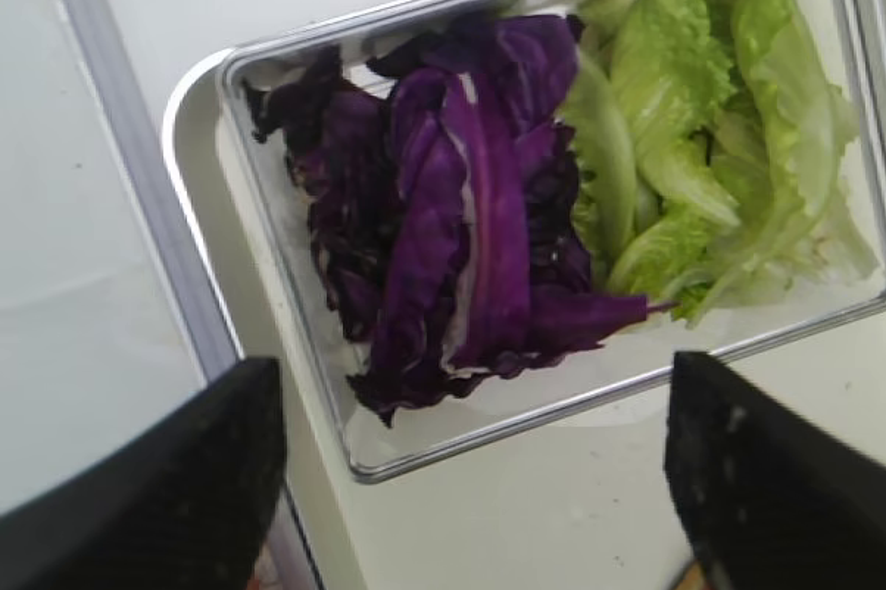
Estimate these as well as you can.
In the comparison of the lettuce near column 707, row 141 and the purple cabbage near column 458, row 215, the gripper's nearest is the purple cabbage.
